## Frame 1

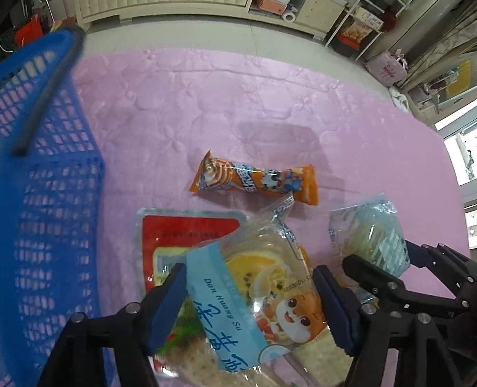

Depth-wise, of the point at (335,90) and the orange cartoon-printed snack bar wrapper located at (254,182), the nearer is the orange cartoon-printed snack bar wrapper located at (254,182).
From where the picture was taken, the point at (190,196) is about 0.17 m away.
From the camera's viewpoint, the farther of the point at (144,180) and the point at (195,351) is the point at (144,180).
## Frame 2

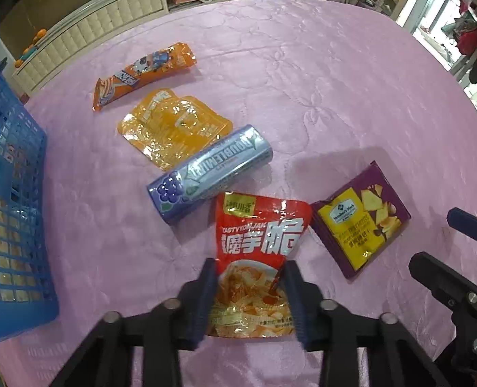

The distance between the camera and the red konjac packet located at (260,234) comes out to 0.11 m.
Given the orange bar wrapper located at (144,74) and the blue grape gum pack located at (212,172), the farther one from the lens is the orange bar wrapper.
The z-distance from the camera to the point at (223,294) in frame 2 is 0.10 m.
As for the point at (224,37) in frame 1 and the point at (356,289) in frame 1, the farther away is the point at (224,37) in frame 1.
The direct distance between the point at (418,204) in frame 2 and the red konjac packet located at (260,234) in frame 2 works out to 0.14 m.
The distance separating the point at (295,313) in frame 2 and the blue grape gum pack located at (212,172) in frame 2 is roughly 0.08 m.
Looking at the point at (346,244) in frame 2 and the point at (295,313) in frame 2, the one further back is the point at (346,244) in frame 2.
